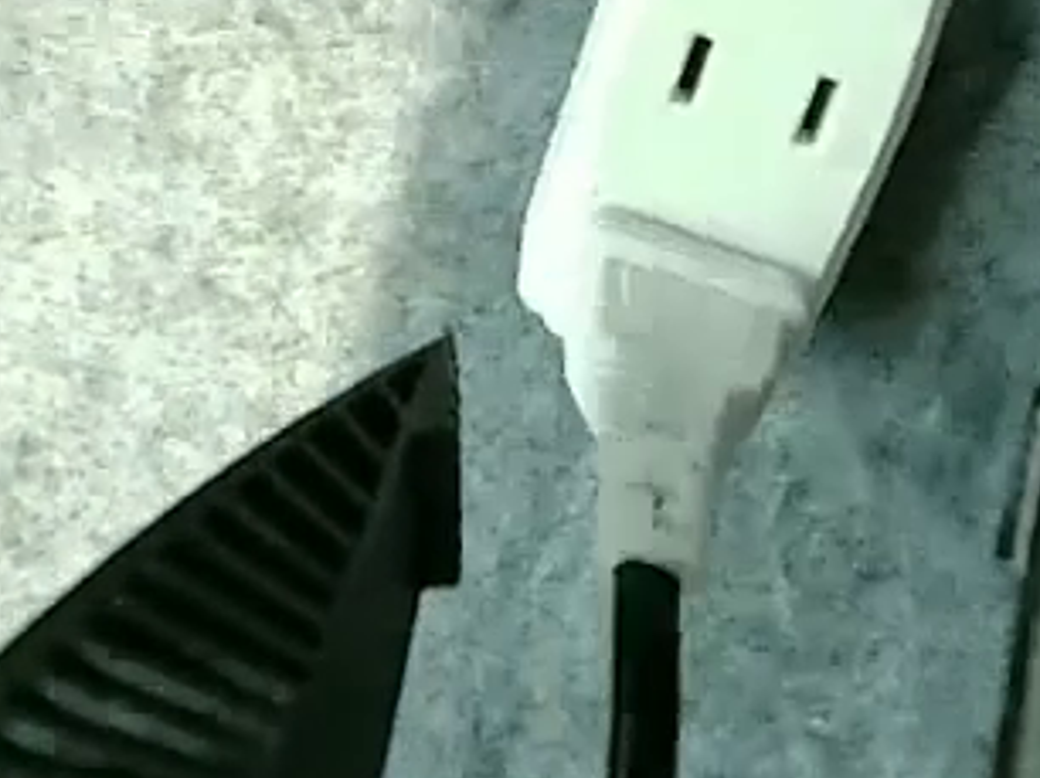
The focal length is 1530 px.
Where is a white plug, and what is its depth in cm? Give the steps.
Pixel: (773, 1)
Edges: (562, 119), (860, 226)
Size in pixels = √((860 − 562)² + (226 − 119)²) = 317 px
Real size ≈ 2.9 cm
Distance = focal length × real size / size in pixels = 1530 × 2.9 / 317 = 14.0 cm
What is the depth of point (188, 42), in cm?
17.4
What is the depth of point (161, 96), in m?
0.177
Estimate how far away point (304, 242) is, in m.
0.178
